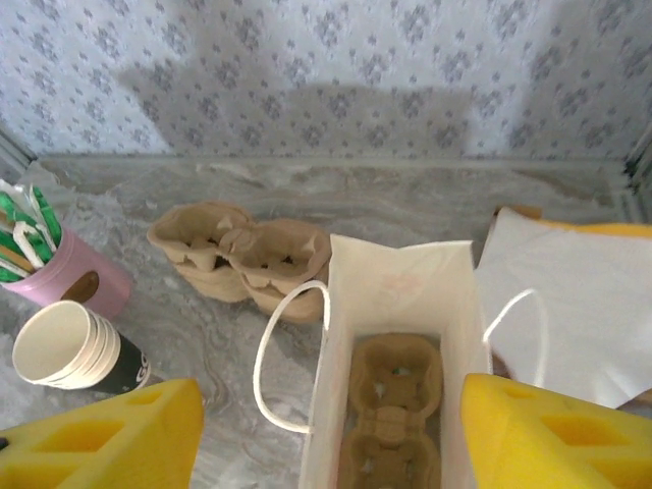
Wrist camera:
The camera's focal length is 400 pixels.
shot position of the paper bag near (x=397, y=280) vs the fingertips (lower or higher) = Higher
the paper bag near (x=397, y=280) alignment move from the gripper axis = Right 6.1 centimetres / down 10.5 centimetres
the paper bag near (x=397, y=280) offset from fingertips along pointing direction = 23.2 centimetres
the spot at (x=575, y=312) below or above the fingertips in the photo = Above
